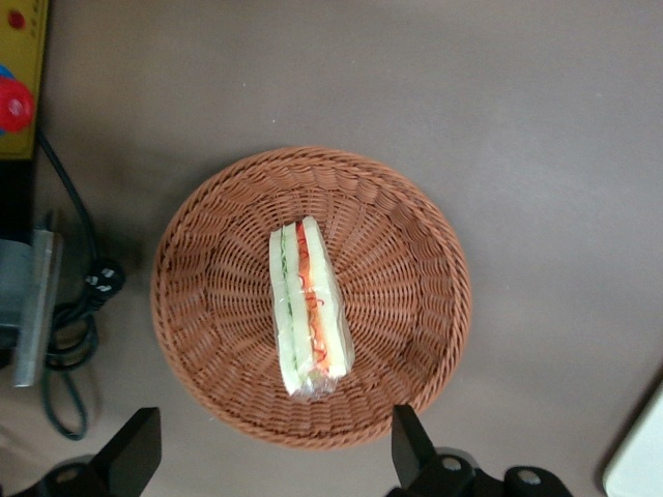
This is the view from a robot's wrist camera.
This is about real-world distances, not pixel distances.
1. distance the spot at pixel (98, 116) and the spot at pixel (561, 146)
44.5 cm
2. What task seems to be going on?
The robot seems to be picking up a wrapped sandwich from a wicker basket or placing it there.
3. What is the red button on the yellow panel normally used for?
It looks like an emergency stop button, which is normally used to shut a machine down quickly.
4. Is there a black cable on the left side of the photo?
Yes, there is.
